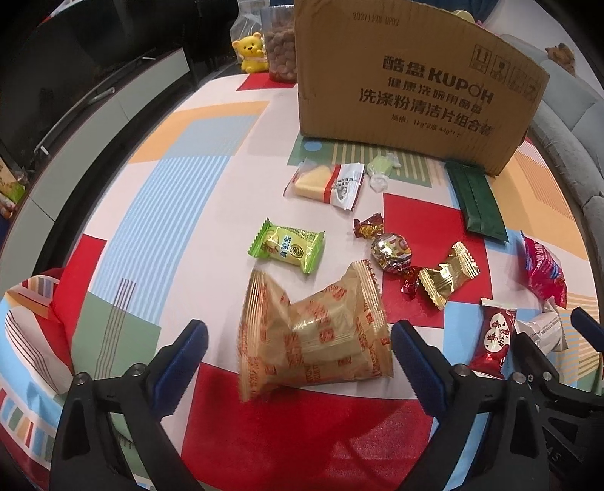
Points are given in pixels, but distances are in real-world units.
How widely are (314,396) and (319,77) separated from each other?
0.730 ft

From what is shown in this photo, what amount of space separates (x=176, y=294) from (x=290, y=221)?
100mm

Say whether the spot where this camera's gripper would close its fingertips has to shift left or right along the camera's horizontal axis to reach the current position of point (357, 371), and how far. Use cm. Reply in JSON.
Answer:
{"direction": "right", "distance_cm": 3.0}

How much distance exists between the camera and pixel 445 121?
15.0 centimetres

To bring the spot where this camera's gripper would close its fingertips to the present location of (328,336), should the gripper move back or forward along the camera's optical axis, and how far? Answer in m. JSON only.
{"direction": "back", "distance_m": 0.033}

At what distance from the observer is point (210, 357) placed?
128 millimetres

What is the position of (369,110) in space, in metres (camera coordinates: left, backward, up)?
(-0.060, -0.164, 0.125)

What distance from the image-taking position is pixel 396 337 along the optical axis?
10.2 cm

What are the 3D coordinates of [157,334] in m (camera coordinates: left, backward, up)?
(0.099, -0.135, -0.055)

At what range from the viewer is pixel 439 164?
19.3cm

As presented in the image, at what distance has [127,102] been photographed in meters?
0.75

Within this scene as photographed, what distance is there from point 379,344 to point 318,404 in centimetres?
4.9

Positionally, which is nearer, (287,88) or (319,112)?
(319,112)

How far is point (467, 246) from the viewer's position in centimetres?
15.1

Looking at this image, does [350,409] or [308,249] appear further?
[308,249]

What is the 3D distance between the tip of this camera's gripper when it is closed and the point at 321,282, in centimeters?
2.8

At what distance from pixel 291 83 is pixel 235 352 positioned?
14.59 inches

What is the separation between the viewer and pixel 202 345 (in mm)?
103

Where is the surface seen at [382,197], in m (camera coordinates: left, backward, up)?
(-0.067, -0.175, 0.048)

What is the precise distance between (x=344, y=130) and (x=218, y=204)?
0.13 m

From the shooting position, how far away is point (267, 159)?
0.667 ft

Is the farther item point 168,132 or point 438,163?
point 168,132

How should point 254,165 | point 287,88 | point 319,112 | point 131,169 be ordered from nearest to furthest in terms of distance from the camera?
point 319,112, point 254,165, point 131,169, point 287,88

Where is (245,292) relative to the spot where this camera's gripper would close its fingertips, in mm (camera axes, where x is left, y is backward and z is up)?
(35, -16, 12)

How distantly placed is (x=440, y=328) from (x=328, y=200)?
0.400ft

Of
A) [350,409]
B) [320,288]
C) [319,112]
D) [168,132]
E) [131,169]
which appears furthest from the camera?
[168,132]

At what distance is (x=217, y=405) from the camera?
113 millimetres
